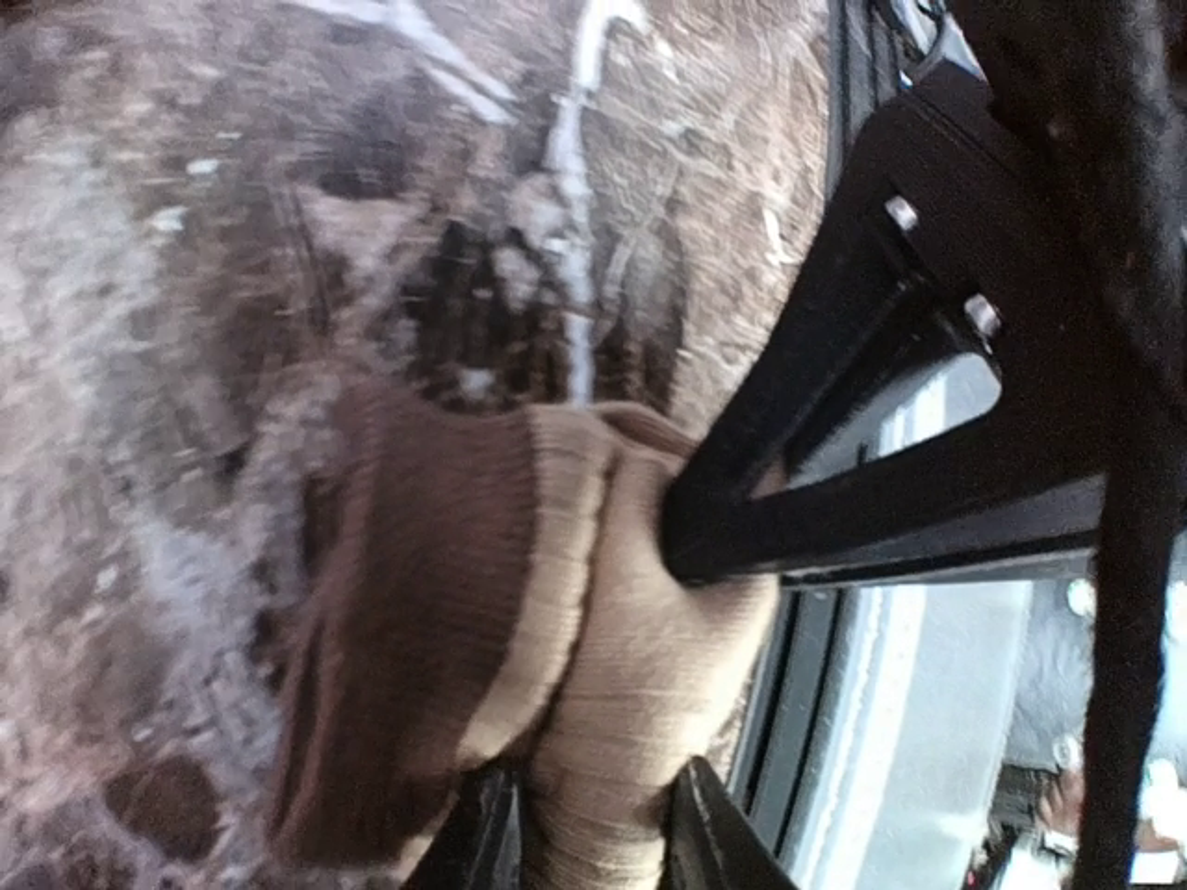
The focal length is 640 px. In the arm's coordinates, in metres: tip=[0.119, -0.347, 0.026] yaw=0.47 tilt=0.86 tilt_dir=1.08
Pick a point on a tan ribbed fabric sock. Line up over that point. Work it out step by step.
Tan ribbed fabric sock: at (501, 612)
Going straight down, the gripper lands at: (593, 783)
Offset right in the picture ≈ -0.011 m
Offset up in the picture ≈ 0.030 m
Picture right, in the arm's axes = (cos(yaw), sin(yaw)) = (cos(0.47), sin(0.47)) = (0.892, 0.453)
Picture up, in the arm's axes = (-sin(yaw), cos(yaw)) = (-0.453, 0.892)
Move = offset right × picture right + offset up × picture up = -0.011 × (0.892, 0.453) + 0.030 × (-0.453, 0.892) = (-0.023, 0.022) m
Target = tip + move = (0.119, -0.347) + (-0.023, 0.022) = (0.096, -0.325) m
Distance to move = √((-0.023)² + 0.022²) = 0.032 m
Lined up to begin with (within 0.02 m)? 0.032 ≥ 0.02, so no
